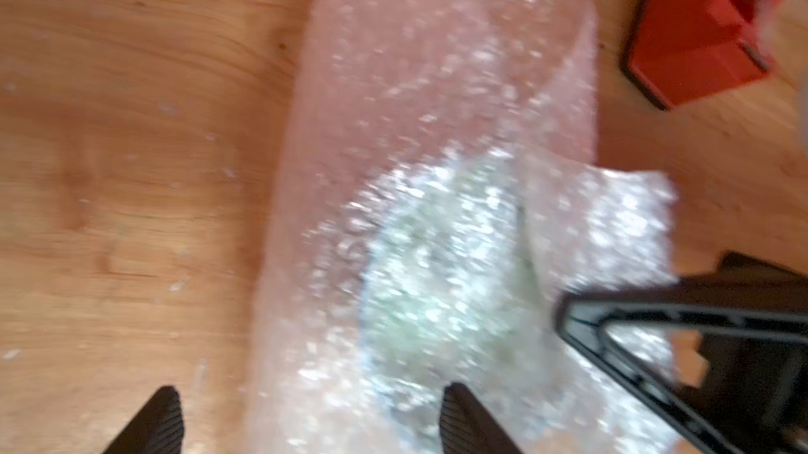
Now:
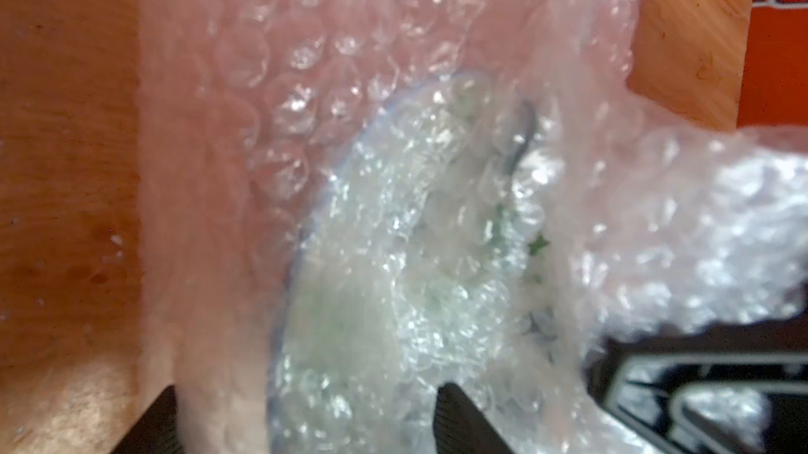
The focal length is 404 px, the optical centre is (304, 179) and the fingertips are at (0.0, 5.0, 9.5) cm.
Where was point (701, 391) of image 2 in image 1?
[620, 328]
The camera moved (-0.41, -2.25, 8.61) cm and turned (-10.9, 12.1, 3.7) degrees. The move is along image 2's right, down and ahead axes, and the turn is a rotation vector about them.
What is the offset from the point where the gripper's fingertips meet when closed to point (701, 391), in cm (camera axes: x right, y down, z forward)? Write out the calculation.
In image 1: (620, 328)
Lens distortion: small
Corrected for the turn = (620, 328) rotated by (10.9, -12.1, -3.7) degrees = (496, 218)
Disparity in x = 496 − 701 = -205 px
Pixels from centre = 496 − 304 = 192 px
Depth = (focal length × move right − pixels from centre × move ahead) / disparity = (404 × (-0.41) − 192 × 8.61) / (-205) = (-165.64 − 1653.12) / (-205) = -1818.76 / (-205) = 8.9 cm
Right of the camera ≈ 8.8 cm
Down from the camera ≈ 4.4 cm
Offset = (right, down, depth) − fingertips = (8.8, 4.4, 8.9) − (0.0, 5.0, 9.5) = (8.8, -0.6, -0.6) cm
If I closed now, would that point be between the fingertips? no
